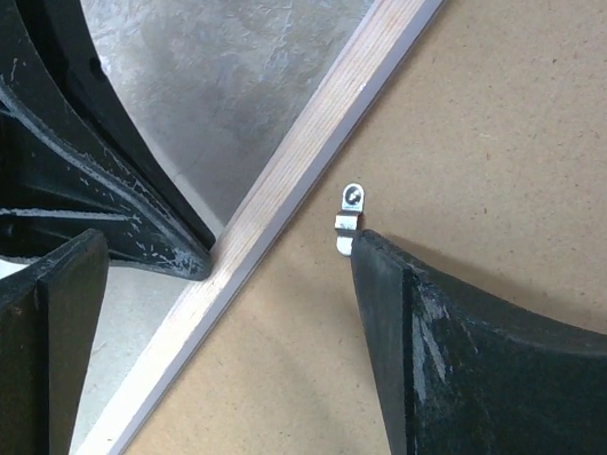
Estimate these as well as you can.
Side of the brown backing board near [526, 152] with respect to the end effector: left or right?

right

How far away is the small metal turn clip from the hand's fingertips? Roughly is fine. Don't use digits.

four centimetres

